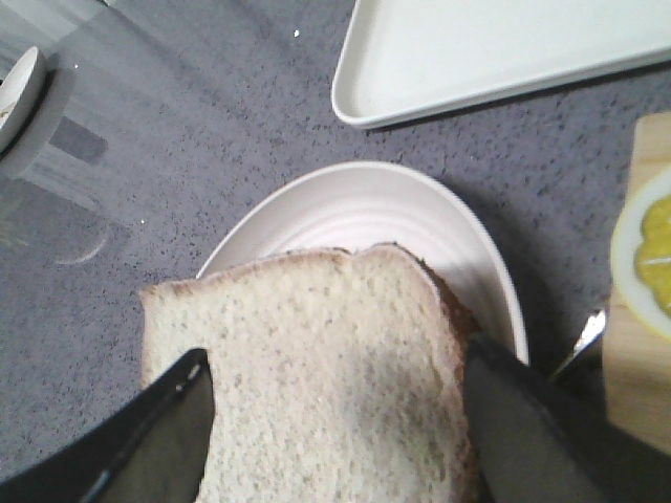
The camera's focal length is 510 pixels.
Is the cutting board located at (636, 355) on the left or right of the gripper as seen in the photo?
Right.
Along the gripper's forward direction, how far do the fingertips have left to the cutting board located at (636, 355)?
1.7 centimetres.
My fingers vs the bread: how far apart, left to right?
Left by 0.3 centimetres.
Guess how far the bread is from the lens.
16.0 centimetres.
